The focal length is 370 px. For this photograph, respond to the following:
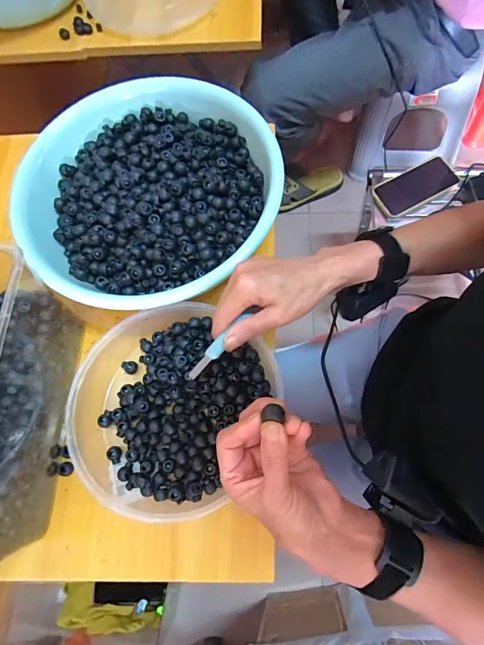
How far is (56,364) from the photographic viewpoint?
1.456ft

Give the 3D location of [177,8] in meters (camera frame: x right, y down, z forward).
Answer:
(-0.097, -0.532, 0.669)

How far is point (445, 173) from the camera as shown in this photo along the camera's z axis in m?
0.691

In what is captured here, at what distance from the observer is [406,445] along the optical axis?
0.346 metres

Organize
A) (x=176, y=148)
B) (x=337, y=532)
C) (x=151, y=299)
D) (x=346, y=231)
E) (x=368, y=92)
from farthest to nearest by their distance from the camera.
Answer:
(x=346, y=231) → (x=368, y=92) → (x=176, y=148) → (x=151, y=299) → (x=337, y=532)

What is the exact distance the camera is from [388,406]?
387 mm

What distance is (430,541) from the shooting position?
0.896ft

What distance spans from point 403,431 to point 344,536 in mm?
148

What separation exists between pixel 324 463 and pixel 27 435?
0.340 meters

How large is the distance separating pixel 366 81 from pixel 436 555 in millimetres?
828

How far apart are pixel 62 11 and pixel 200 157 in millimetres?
467

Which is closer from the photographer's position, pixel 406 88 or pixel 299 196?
pixel 406 88

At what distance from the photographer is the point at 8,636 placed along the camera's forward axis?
2.726ft

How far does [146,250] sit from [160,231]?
27 millimetres

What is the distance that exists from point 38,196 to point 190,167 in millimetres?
181

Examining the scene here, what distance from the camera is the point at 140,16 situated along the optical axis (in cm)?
66.0

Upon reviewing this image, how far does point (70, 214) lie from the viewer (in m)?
0.483

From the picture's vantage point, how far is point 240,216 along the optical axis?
443mm

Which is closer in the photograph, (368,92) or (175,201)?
(175,201)

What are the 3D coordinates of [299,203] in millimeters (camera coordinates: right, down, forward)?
(184, -345, 1079)

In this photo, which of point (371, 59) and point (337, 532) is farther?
point (371, 59)

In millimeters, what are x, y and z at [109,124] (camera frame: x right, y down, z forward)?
(-161, -255, 517)

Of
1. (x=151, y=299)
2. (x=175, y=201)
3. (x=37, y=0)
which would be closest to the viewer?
(x=151, y=299)
